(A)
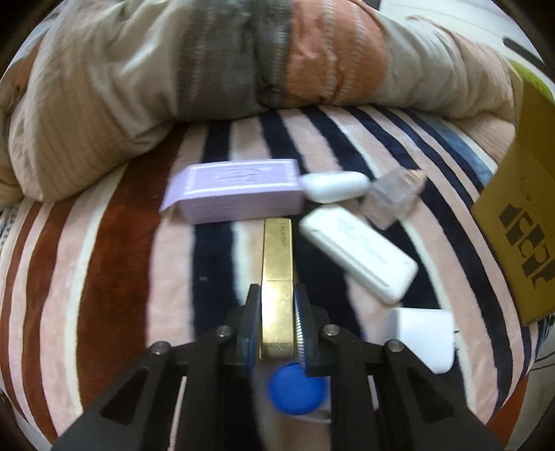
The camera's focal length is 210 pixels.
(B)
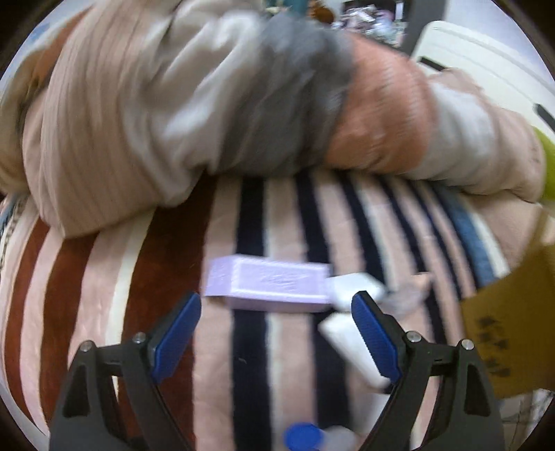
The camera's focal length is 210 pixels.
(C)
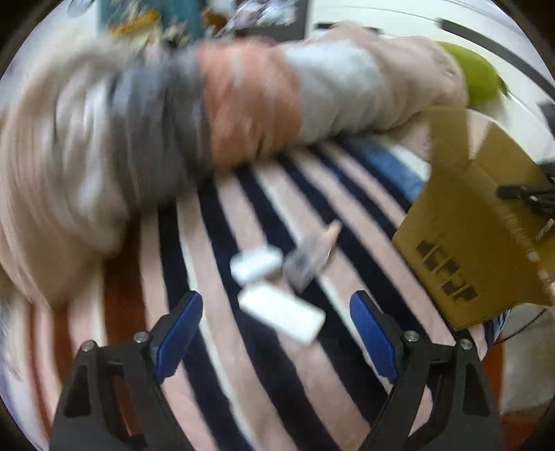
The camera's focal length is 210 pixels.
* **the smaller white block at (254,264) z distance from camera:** 8.6 inches.
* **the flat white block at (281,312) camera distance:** 7.7 inches.
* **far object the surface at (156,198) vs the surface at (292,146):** The surface at (292,146).
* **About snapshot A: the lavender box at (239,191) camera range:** 5.6 inches.
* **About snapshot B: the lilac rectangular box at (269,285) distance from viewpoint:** 6.8 inches.
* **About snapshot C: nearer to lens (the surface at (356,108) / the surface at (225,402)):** The surface at (225,402).
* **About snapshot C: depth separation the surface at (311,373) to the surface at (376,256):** 2.7 inches.
